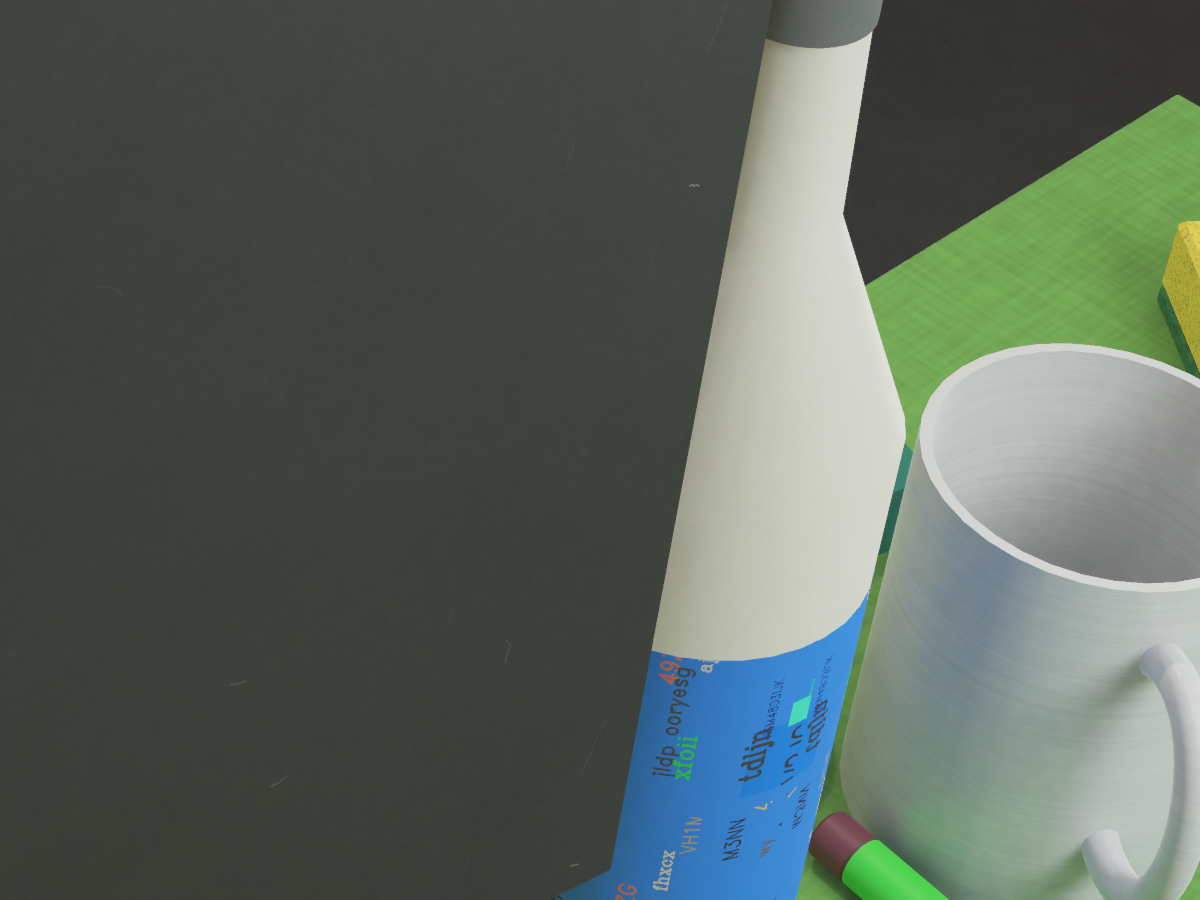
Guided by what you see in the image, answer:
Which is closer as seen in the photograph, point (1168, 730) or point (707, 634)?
point (707, 634)

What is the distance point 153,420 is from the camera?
514 mm

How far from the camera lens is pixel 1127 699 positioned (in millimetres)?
818

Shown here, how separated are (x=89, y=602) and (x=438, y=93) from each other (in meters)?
0.095

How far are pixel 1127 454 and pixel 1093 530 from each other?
0.089 ft

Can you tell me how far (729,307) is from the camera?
66.8cm

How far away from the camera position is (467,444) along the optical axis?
567 millimetres

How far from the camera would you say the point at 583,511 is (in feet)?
1.967

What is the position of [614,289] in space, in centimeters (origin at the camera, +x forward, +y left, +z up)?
(56.7, -0.2, 2.6)

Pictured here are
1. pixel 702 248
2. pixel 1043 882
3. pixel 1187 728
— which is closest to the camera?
pixel 702 248

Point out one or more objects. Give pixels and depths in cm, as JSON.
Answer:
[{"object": "mug", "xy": [1031, 657], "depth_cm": 81.2}]

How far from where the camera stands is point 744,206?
659 millimetres

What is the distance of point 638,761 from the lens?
724 millimetres

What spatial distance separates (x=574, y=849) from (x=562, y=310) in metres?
0.143

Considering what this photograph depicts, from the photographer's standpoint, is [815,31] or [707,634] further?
[707,634]

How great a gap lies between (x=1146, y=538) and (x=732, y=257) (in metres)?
0.258

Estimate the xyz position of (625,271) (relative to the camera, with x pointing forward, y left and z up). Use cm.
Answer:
(56.6, -0.4, 2.9)

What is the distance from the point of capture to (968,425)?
2.832 ft
